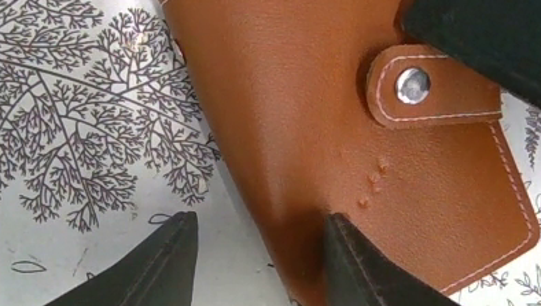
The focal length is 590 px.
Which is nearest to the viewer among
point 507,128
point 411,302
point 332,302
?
point 411,302

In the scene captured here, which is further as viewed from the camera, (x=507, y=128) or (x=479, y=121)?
(x=507, y=128)

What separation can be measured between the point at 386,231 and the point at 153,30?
0.080m

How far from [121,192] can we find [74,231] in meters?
0.014

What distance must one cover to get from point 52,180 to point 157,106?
0.031 metres

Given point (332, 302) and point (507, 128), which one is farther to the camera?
point (507, 128)

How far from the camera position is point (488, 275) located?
0.165 meters

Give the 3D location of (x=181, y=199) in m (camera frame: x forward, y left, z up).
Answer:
(0.152, 0.023, -0.012)

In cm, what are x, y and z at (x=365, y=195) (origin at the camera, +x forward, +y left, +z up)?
(15.4, -2.5, -1.1)

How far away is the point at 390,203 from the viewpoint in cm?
15.6

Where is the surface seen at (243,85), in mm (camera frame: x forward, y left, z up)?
(144, 7, 16)

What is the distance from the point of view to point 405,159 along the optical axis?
15.6cm

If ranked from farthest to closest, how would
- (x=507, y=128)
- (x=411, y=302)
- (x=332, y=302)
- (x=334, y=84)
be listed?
(x=507, y=128) > (x=334, y=84) > (x=332, y=302) > (x=411, y=302)

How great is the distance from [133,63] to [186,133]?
22 mm

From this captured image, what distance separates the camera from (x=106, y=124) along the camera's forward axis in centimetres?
14.7

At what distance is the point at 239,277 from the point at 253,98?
48 mm

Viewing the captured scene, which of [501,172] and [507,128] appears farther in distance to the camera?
[507,128]

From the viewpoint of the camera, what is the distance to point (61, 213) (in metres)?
0.142

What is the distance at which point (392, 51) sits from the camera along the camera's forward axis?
0.148m

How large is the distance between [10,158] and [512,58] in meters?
0.118

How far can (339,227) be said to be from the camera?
132 millimetres

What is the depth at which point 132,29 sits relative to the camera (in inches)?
5.91

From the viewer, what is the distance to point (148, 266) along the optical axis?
0.345ft
